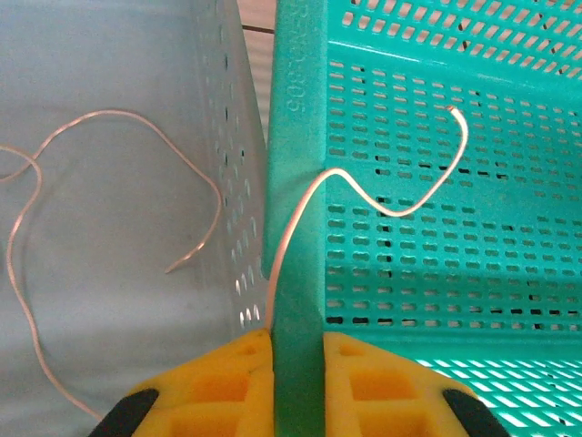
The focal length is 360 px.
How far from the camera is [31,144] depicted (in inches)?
7.32

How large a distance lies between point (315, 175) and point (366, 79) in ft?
0.563

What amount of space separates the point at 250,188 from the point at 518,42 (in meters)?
0.236

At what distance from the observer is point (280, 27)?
10.8 cm

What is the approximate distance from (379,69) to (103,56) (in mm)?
176

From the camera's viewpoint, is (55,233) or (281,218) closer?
(281,218)

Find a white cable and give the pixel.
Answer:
(396, 214)

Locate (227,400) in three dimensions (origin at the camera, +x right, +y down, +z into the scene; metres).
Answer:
(-0.012, 0.036, 0.073)

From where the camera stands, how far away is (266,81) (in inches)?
9.45

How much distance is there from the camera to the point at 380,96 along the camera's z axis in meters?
0.242

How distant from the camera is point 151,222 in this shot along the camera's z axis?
18.8 cm

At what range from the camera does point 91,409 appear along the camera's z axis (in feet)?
0.513

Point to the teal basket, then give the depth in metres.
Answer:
(473, 273), 0.225 metres

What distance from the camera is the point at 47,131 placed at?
19.0cm

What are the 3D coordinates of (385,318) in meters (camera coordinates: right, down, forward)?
(0.054, 0.055, 0.201)

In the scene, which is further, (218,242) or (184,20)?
(184,20)

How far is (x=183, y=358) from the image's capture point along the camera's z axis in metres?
0.172

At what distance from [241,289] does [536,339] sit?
19.1cm

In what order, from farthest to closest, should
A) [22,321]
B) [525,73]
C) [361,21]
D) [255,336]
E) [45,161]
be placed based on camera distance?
[525,73], [361,21], [45,161], [22,321], [255,336]
